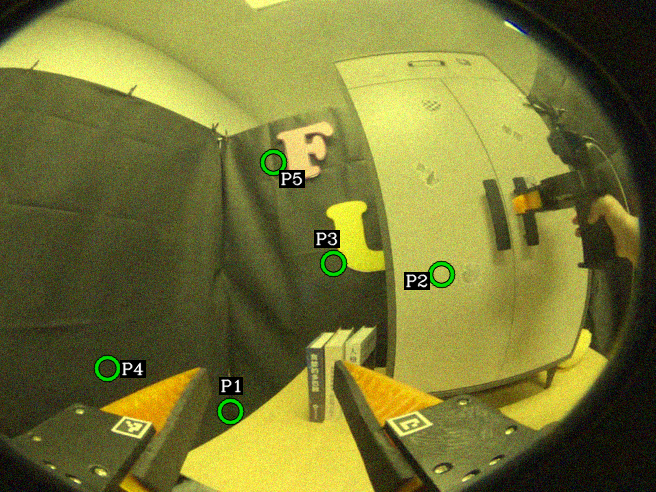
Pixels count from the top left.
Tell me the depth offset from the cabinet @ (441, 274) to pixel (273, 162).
74.1 centimeters
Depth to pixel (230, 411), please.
99.0 centimeters
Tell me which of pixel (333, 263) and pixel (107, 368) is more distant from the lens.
pixel (333, 263)
